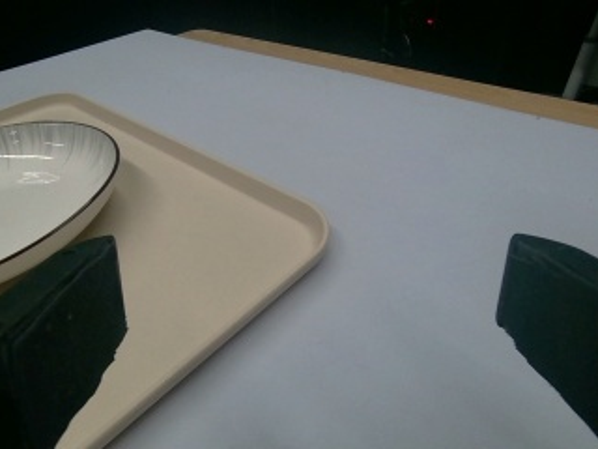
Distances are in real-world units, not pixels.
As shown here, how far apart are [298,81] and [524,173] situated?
24.2cm

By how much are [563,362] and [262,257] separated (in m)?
0.16

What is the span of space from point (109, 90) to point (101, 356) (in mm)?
442

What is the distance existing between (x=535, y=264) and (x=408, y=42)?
1900 millimetres

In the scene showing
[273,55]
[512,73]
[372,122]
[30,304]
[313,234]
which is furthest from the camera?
[512,73]

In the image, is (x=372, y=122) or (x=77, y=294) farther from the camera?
(x=372, y=122)

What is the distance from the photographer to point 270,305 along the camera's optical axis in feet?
0.66

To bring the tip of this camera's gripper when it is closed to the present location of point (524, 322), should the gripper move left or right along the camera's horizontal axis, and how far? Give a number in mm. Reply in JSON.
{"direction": "right", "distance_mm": 45}

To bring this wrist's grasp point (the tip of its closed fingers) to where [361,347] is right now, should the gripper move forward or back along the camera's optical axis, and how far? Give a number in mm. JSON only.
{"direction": "forward", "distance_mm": 70}

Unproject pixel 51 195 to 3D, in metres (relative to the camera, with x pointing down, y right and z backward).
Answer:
(-0.021, -0.179, -0.280)

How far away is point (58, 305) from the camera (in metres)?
0.06

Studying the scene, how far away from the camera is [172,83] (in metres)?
0.45

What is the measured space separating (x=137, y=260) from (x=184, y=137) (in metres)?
0.15

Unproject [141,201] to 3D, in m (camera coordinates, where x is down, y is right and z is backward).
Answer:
(-0.016, -0.108, -0.270)

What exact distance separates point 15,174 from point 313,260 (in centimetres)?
25.2

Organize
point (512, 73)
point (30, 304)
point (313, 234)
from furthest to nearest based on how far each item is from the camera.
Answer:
point (512, 73) → point (313, 234) → point (30, 304)

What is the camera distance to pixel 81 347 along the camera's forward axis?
0.228ft

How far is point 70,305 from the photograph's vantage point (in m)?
0.07

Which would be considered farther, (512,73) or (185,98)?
(512,73)

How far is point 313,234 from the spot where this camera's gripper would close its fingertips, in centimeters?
12.2

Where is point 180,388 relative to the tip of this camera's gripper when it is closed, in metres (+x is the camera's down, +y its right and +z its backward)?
(0.061, -0.051, -0.055)

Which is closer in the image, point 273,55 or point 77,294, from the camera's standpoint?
point 77,294

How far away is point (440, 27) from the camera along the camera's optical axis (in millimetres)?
1672

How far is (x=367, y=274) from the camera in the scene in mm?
217

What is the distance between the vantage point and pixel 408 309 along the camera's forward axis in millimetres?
199

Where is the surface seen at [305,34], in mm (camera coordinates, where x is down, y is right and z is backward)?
(-652, 20, -1396)

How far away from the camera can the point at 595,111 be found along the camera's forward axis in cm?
37.9
